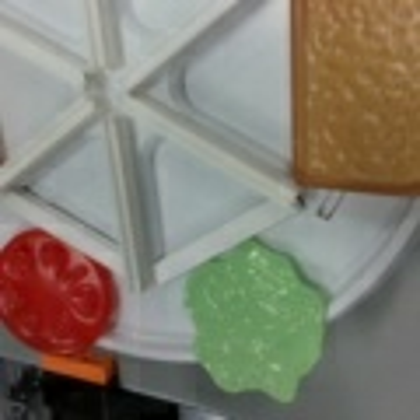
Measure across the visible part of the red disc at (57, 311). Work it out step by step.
Physical size: about 5.9 cm
Endpoints: (57, 239), (57, 351)
Size in the image = 351 - 239 = 112 px
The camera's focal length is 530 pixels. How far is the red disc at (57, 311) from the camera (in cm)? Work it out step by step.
Distance from the camera = focal length * physical size / size in the image = 530 * 5.9 / 112 = 27.9 cm
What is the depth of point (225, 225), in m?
0.236
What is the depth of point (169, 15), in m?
0.215
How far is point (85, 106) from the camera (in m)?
0.224
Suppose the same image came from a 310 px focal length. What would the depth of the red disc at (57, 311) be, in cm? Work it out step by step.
Distance from the camera = focal length * physical size / size in the image = 310 * 5.9 / 112 = 16.3 cm
